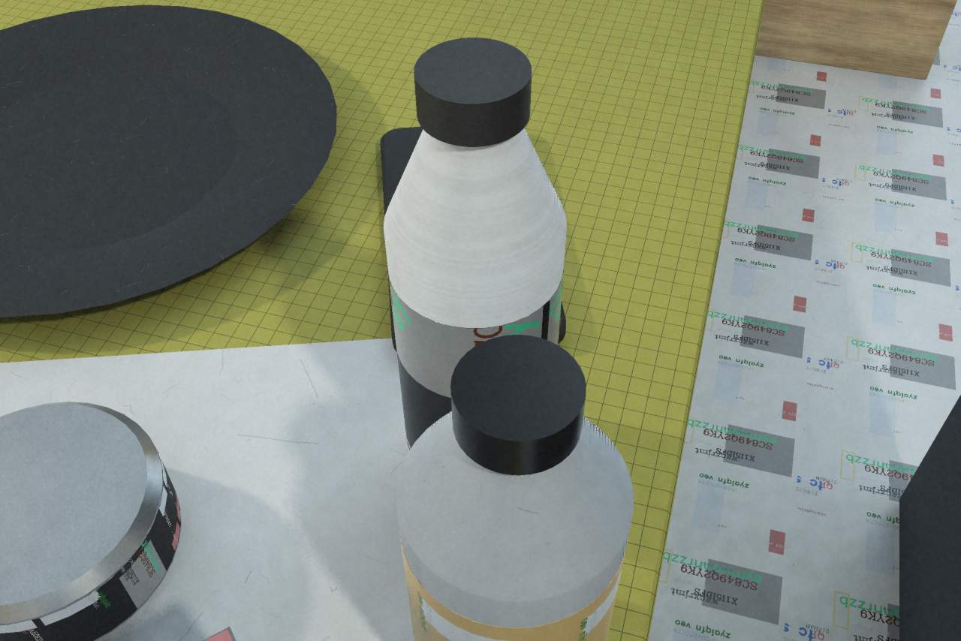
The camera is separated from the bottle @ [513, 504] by 8.6 inches.
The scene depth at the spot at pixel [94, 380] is 15.6 inches.
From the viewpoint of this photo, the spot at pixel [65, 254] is 17.3 inches away.
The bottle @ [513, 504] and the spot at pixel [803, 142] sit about 75.5 inches from each other.
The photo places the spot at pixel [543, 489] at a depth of 8.6 inches.
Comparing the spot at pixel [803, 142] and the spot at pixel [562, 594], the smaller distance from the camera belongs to the spot at pixel [562, 594].
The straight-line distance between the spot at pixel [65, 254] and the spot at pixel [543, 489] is 12.2 inches.
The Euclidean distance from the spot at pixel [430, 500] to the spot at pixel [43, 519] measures 6.1 inches.
